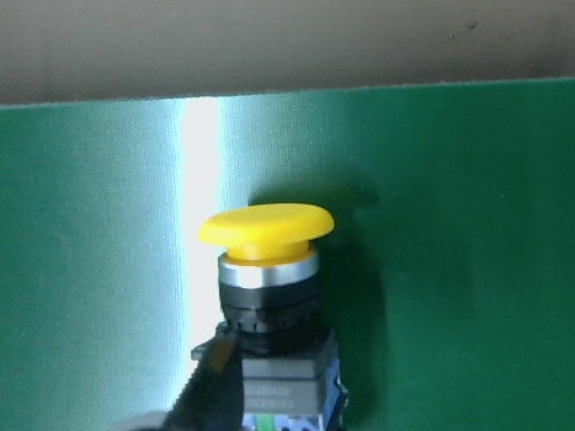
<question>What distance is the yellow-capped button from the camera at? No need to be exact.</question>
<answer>~6in</answer>
